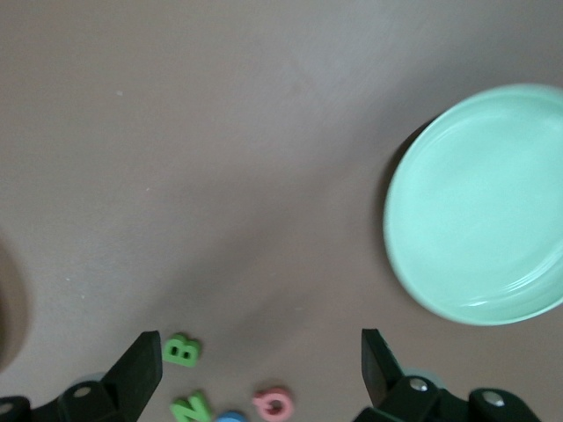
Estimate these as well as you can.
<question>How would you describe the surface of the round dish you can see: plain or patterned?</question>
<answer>Plain and smooth</answer>
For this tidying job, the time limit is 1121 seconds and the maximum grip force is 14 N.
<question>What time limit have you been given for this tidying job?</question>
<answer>The time limit is 1121 seconds.</answer>
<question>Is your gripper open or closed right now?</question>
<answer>The gripper is open, with its two fingers wide apart.</answer>
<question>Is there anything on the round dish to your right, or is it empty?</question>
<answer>It's empty</answer>
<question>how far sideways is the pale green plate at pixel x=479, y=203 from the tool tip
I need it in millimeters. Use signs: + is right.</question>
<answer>186</answer>
